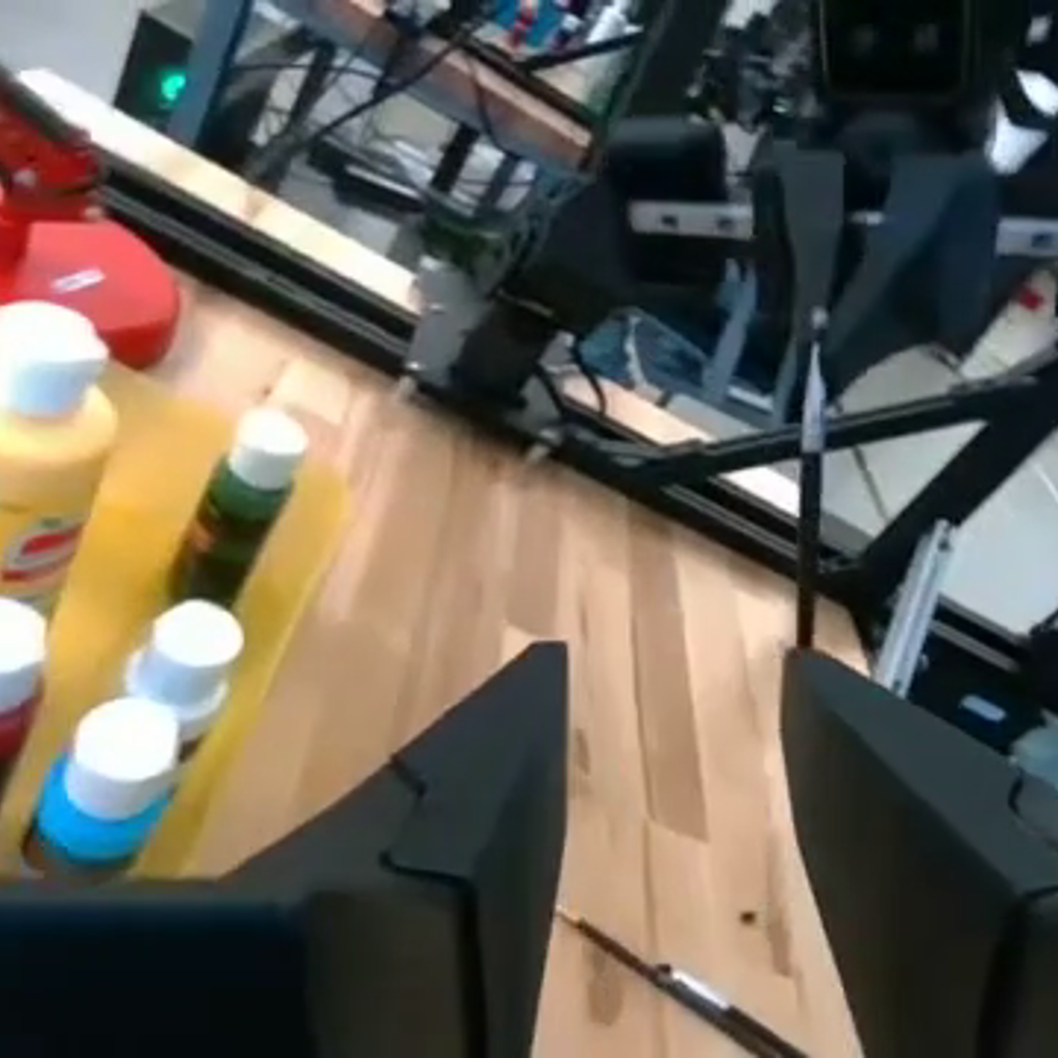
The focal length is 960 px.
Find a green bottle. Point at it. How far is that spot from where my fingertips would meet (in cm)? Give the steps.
Where the fingertips would meet: at (679, 703), depth ~ 11.0 cm
Green bottle: at (254, 474), depth ~ 40.0 cm
Forward = object depth - fingertip depth = 40.0 - 11.0 = 29.0 cm
Right of the fingertips ~ -15.2 cm
Down from the fingertips ~ -4.5 cm
Total distance = sqrt(forward**2 + right**2 + down**2) = sqrt(29.0**2 + (-15.2)**2 + (-4.5)**2) = 33.0 cm
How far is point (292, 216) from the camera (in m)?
0.795
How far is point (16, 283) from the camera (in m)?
0.496
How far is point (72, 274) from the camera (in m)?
0.526
